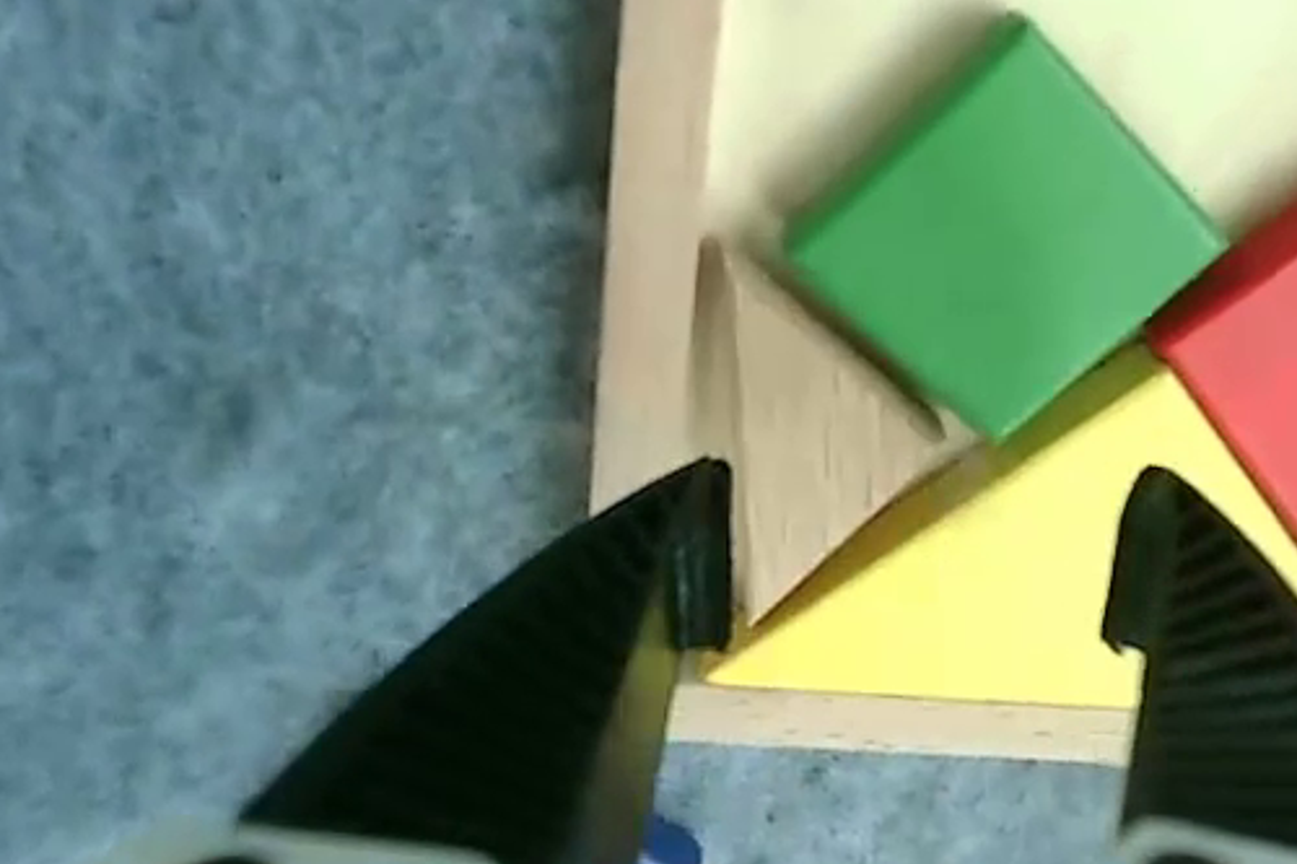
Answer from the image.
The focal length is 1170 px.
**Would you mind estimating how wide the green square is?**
0.035 m

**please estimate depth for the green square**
0.126 m

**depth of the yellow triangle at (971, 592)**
0.144 m

